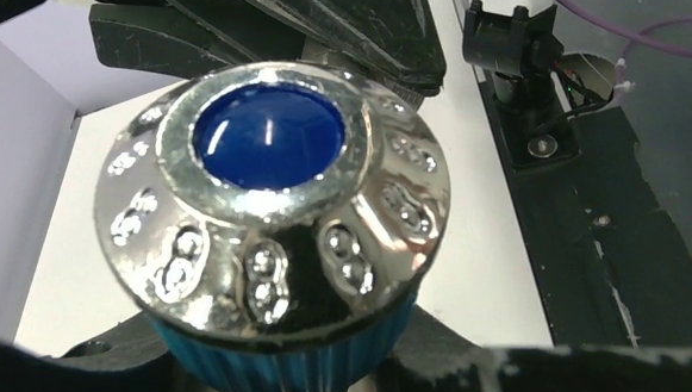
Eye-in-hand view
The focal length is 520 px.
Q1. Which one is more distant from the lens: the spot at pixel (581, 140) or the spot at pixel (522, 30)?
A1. The spot at pixel (581, 140), by depth.

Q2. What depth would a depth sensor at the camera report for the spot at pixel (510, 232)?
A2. It's about 0.549 m away.

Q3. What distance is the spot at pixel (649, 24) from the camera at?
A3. The camera is 0.624 m from the spot at pixel (649, 24).

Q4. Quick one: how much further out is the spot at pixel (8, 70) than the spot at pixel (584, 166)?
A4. 0.288 m more distance.

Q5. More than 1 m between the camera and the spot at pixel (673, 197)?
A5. No

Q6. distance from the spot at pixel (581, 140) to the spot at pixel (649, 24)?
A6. Somewhere around 0.183 m.

